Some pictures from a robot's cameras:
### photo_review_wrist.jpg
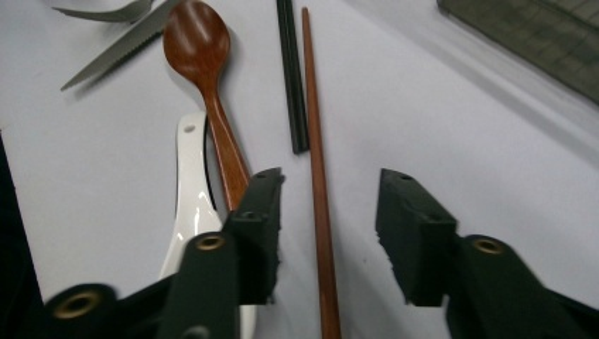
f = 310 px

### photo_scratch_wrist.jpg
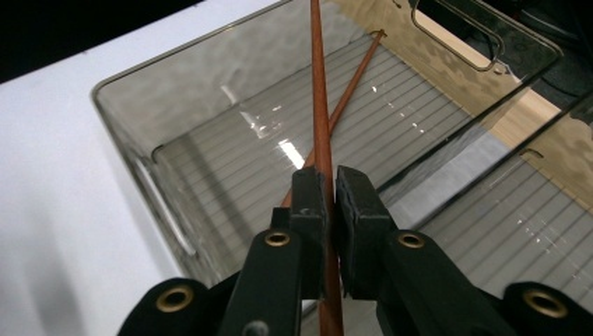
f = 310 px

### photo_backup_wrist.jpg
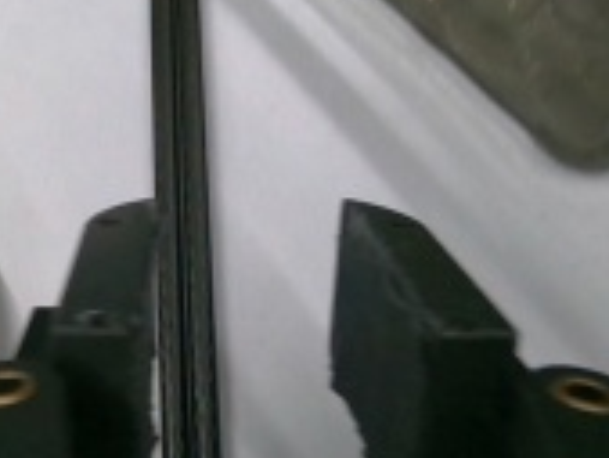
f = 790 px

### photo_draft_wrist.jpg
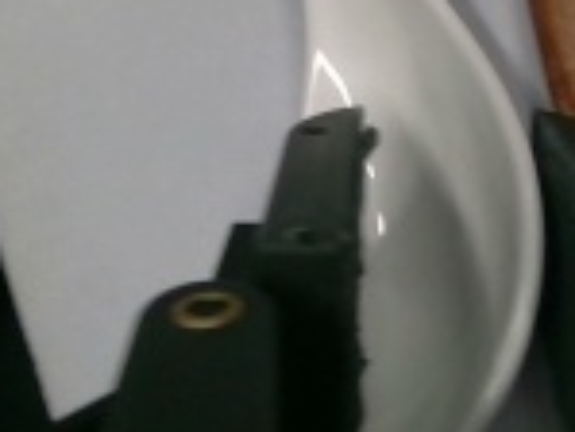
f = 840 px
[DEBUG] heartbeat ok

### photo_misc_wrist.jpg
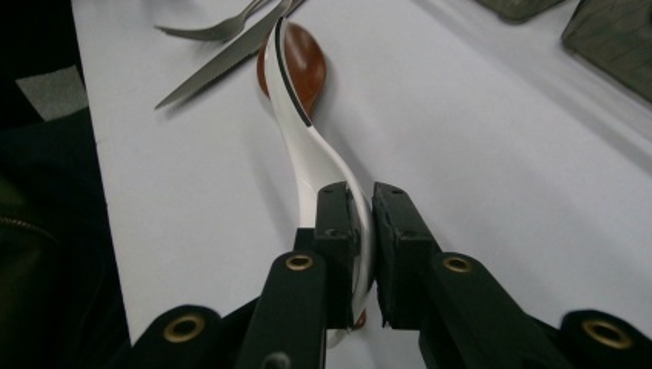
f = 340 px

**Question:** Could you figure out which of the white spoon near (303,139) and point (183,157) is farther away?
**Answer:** point (183,157)

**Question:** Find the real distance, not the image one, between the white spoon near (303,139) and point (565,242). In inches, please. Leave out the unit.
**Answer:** 4.5

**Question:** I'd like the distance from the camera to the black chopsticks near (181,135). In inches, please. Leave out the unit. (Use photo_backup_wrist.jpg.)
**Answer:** 6.4

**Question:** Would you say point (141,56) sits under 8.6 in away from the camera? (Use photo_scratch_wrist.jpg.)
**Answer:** No

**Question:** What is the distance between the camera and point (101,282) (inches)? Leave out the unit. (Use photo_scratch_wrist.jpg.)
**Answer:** 8.1

